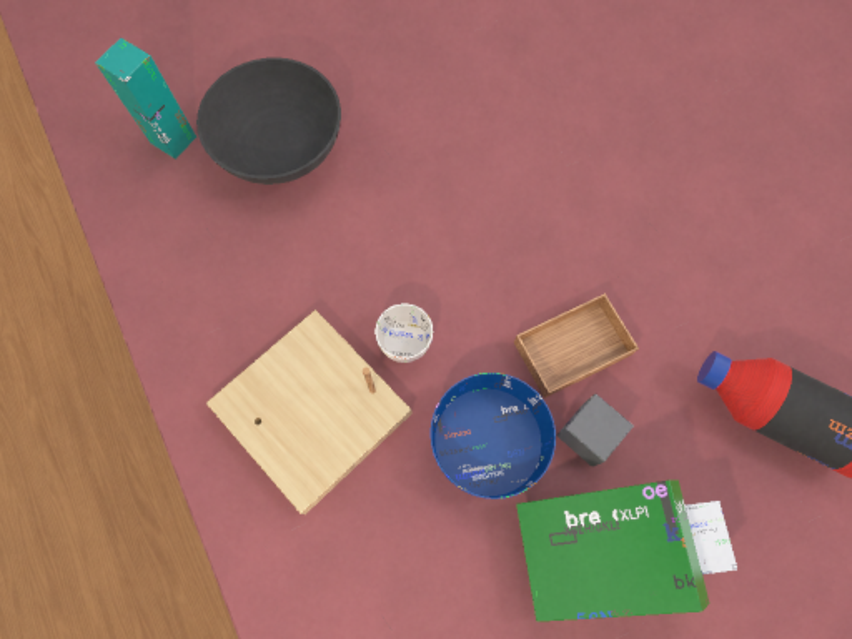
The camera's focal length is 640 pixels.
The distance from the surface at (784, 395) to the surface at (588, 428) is 15.5 centimeters.
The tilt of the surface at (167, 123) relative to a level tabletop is 90°.
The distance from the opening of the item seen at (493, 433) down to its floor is 4.1 centimeters.
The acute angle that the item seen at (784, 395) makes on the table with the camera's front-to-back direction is 62°.
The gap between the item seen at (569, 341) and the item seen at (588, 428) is 1.9 centimeters.
